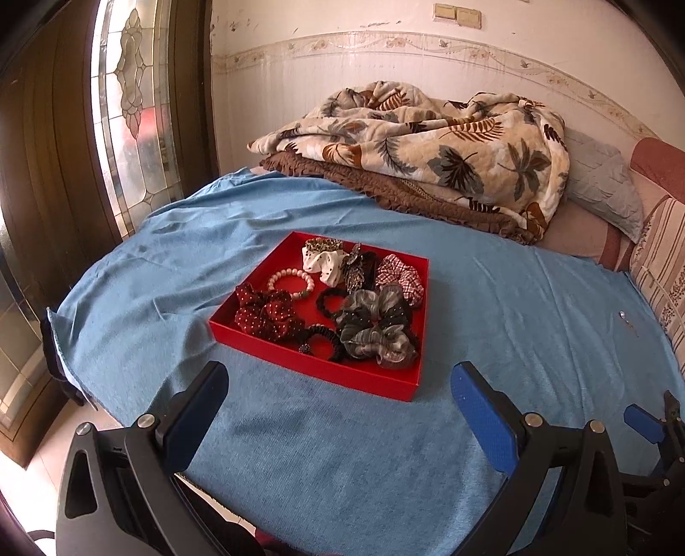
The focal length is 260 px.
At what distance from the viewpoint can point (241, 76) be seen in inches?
33.46

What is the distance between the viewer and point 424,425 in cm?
22.5

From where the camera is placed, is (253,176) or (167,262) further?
(253,176)

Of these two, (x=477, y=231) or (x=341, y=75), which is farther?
(x=341, y=75)

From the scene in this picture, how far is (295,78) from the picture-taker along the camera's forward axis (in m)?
0.810

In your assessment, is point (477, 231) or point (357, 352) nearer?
point (357, 352)

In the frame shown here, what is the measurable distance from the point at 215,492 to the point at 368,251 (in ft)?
1.192

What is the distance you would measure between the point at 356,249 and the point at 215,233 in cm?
30.1

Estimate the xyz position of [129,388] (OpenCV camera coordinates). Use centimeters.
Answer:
(-25.5, 12.2, 22.3)

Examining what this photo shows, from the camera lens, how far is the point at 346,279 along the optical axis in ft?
1.214

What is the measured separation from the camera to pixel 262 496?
16.6 centimetres

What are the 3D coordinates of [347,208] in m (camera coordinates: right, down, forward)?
(0.017, -0.192, 0.623)

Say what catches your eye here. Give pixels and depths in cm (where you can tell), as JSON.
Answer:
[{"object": "blue bedsheet", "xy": [343, 449], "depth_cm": 20.6}, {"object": "red tray", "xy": [308, 368], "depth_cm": 25.9}, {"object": "stained-glass door", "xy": [129, 107]}, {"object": "small silver earring", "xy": [622, 315]}, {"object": "pink bead bracelet", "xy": [291, 282]}]

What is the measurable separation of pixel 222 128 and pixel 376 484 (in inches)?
54.25

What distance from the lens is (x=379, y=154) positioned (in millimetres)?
587

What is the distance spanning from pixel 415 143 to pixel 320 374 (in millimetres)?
583

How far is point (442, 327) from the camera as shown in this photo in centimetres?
33.8

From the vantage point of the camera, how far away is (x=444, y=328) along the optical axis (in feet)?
1.105
